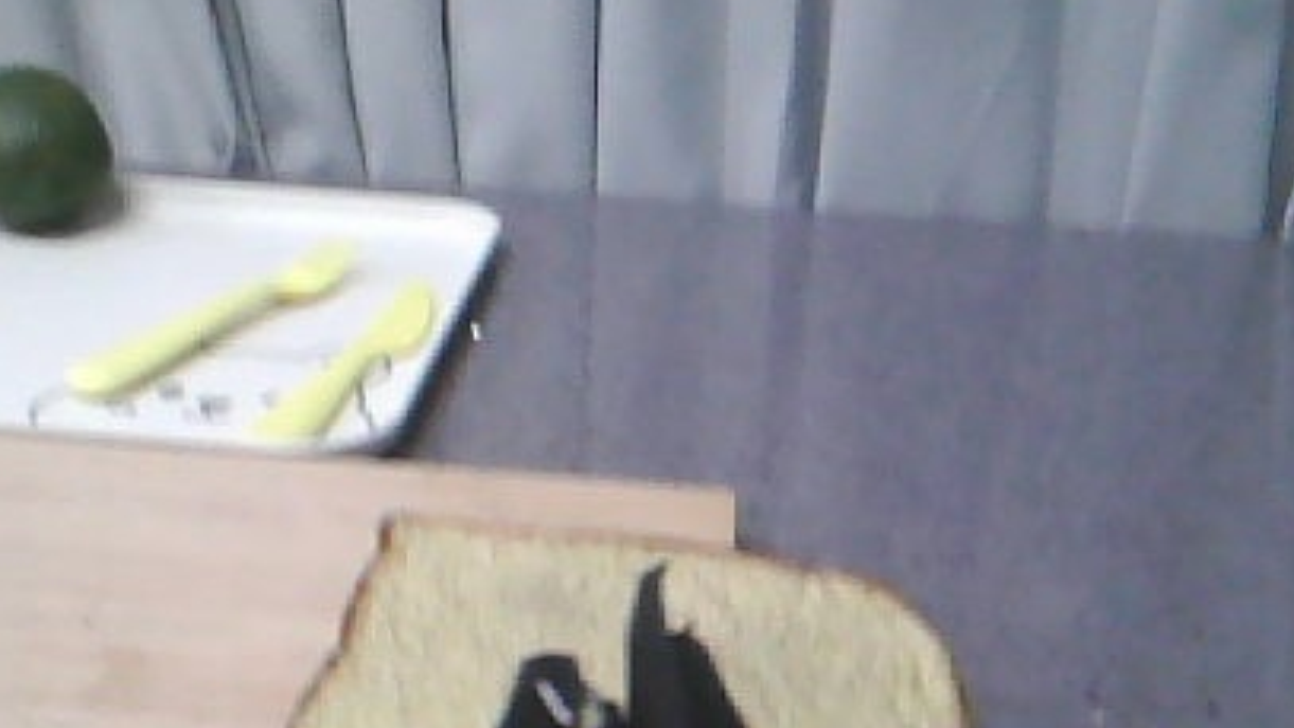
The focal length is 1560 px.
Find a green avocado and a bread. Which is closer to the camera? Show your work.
Green avocado: at (30, 144), depth ≈ 67.4 cm
Bread: at (840, 678), depth ≈ 34.5 cm
Comparison: 34.5 < 67.4
Closer to the camera: bread
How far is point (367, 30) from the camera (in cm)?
79.2
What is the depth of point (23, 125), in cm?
67.5
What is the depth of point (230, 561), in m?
0.417
